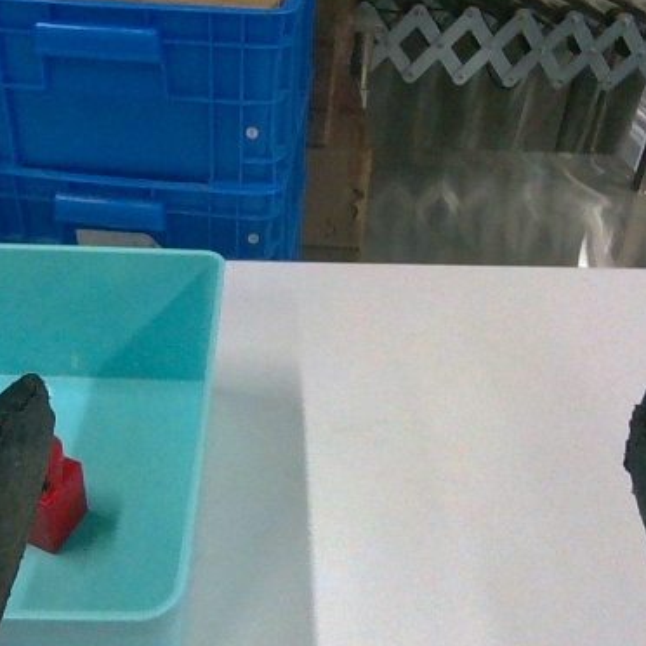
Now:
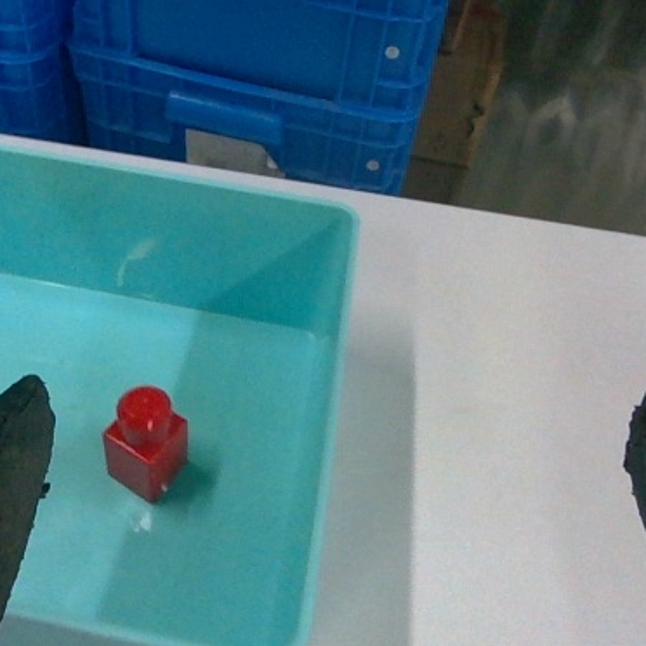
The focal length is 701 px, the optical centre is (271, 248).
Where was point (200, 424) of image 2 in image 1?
[98, 474]
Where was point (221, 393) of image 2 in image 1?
[118, 446]
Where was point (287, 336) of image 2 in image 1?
[180, 388]
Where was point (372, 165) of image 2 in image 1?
[252, 239]
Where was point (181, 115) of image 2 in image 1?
[69, 215]
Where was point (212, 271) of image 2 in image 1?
[100, 335]
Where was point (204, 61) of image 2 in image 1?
[84, 163]
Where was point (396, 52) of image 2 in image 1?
[256, 132]
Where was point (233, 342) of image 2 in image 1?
[128, 401]
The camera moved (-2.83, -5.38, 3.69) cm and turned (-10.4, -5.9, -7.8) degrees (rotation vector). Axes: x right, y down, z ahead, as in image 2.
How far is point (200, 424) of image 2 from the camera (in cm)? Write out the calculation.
Same point in image 1: (98, 474)
Lens distortion: small
Corrected for the turn = (98, 474) rotated by (10.4, 5.9, 7.8) degrees = (159, 318)
Disparity in y = 318 − 424 = -106 px
Pixels from centre = 318 − 248 = 70 px
Depth = (focal length × move down − pixels from centre × move ahead) / disparity = (701 × (-5.38) − 70 × 3.69) / (-106) = (-3771.38 − 258.3) / (-106) = -4029.68 / (-106) = 38.0 cm
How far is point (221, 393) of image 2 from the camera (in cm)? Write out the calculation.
Same point in image 1: (118, 446)
Lens distortion: small
Corrected for the turn = (118, 446) rotated by (10.4, 5.9, 7.8) degrees = (180, 295)
Disparity in y = 295 − 393 = -98 px
Pixels from centre = 295 − 248 = 47 px
Depth = (focal length × move down − pixels from centre × move ahead) / disparity = (701 × (-5.38) − 47 × 3.69) / (-98) = (-3771.38 − 173.43) / (-98) = -3944.81 / (-98) = 40.3 cm
